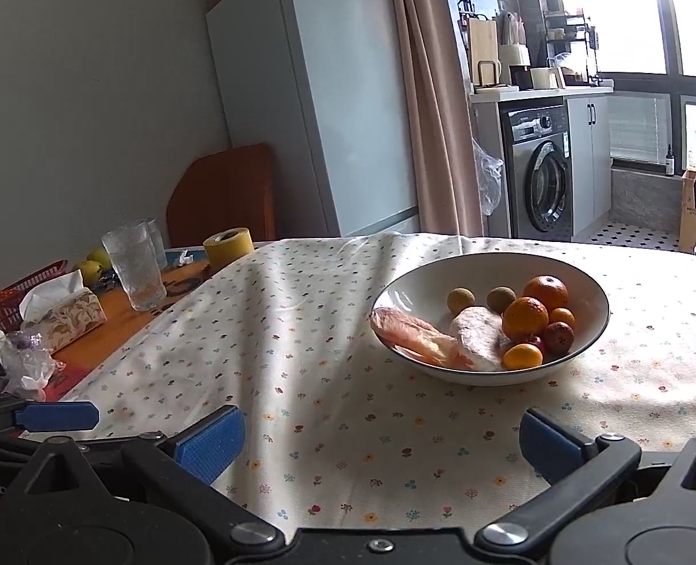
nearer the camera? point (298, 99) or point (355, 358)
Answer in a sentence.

Depth-wise, of point (298, 99) and point (355, 358), the nearer is point (355, 358).

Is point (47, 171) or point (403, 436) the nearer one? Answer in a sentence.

Of point (47, 171) and point (403, 436), the lower depth value goes to point (403, 436).

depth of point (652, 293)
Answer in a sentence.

The camera is separated from point (652, 293) by 365 mm.

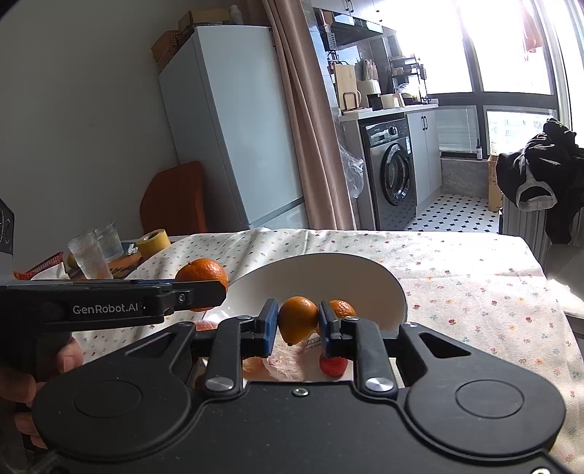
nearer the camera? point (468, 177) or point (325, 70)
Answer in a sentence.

Depth-wise, of point (468, 177) and point (325, 70), the nearer is point (325, 70).

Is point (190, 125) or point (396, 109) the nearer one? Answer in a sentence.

Of point (190, 125) and point (396, 109), the lower depth value goes to point (190, 125).

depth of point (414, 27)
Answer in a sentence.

The camera is separated from point (414, 27) by 1894 mm.

